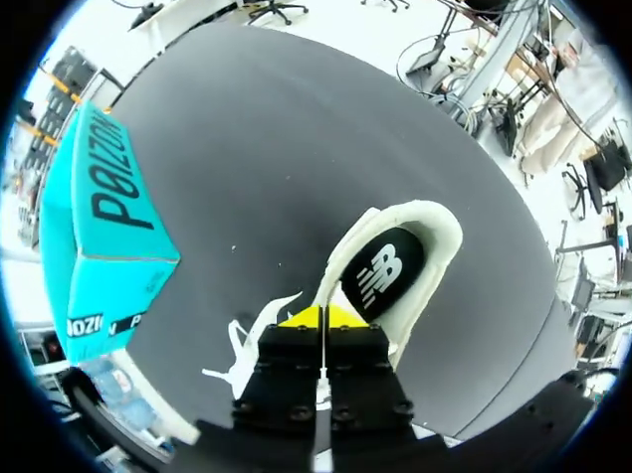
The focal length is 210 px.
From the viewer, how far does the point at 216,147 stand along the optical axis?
253mm

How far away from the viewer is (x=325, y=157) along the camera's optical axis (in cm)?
24.0

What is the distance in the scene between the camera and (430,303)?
8.50 inches

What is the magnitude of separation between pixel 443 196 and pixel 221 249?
284 mm

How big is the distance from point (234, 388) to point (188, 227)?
23.1cm

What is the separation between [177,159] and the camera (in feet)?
0.844

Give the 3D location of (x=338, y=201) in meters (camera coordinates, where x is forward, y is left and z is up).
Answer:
(0.234, -0.026, 0.040)

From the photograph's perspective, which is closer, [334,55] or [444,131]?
[444,131]

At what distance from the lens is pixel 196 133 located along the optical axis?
0.852 feet

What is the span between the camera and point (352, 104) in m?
0.247

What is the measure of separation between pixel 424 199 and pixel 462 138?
13.5cm

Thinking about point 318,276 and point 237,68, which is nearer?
point 318,276

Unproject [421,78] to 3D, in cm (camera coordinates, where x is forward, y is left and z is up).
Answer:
(68.6, -49.7, 75.1)

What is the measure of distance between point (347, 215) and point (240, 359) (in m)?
0.225

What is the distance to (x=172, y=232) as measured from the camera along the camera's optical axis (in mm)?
245

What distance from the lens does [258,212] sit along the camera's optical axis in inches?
9.40

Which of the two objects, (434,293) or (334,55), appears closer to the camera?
(434,293)

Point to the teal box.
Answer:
[97, 236]

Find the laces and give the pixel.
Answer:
(248, 361)
